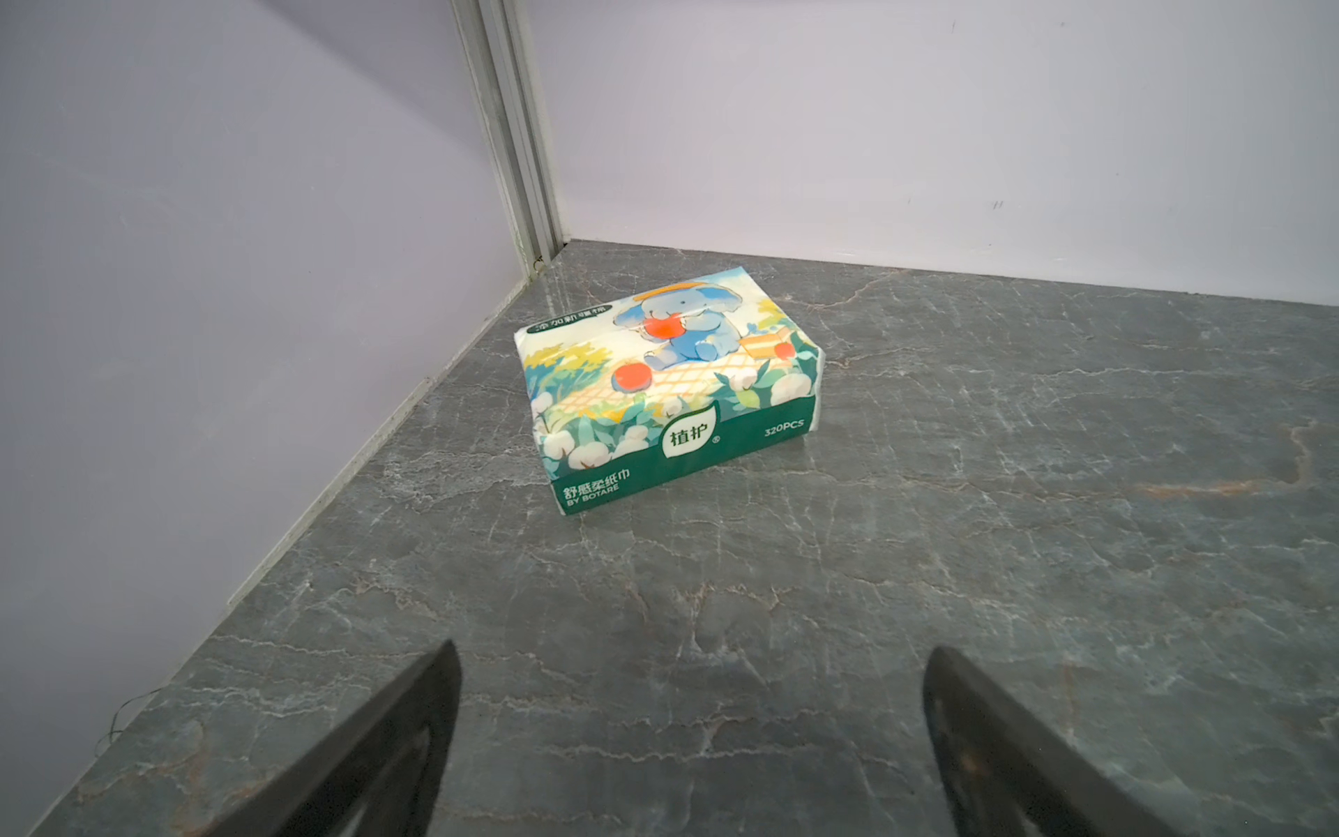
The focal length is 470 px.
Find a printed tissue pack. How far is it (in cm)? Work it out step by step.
Position in the image: (674, 392)
Edges: (532, 426), (804, 333)
Span in pixels = sqrt((804 - 532)**2 + (426 - 333)**2) = 287 px
True span ~ 13.8 cm
Distance = focal length * true span / span in pixels = 470 * 13.8 / 287 = 22.6 cm
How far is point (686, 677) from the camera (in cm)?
18.5
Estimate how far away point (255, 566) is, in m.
0.239
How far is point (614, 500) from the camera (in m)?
0.244
